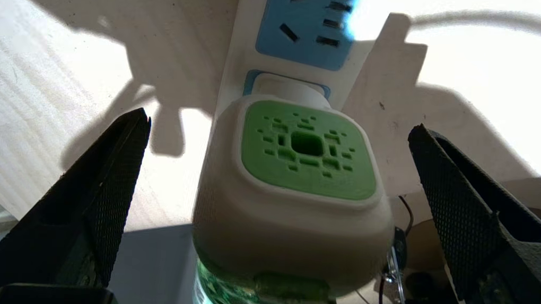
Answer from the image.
[INFO] the point at [507, 299] depth estimate: 7.7cm
[INFO] range to the point at [0, 28]: 15.2cm
[INFO] range to the point at [1, 66]: 16.6cm
[INFO] viewer distance to the point at [128, 50]: 16.0cm
[INFO] the point at [107, 88] / the point at [507, 299] distance: 18.0cm
[INFO] Euclidean distance the point at [0, 28] to the point at [506, 62]: 24.3cm
[INFO] sensor-to-point at [537, 32] distance: 15.9cm
[INFO] the point at [107, 88] camera range: 17.4cm
